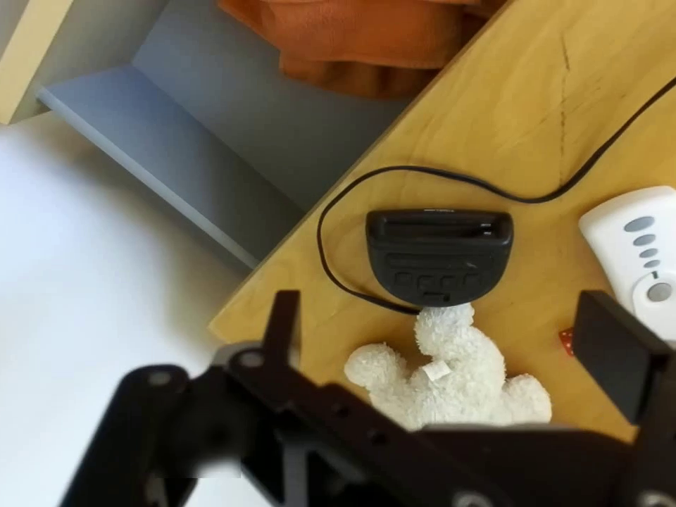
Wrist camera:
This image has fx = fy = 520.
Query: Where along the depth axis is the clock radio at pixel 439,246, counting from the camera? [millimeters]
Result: roughly 337 millimeters
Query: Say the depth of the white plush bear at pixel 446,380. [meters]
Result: roughly 0.374 meters
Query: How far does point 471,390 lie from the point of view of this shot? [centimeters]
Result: roughly 37.0 centimeters
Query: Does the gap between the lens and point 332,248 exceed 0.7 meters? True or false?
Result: false
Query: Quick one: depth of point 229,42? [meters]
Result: roughly 0.556 meters
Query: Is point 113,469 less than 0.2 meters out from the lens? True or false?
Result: true
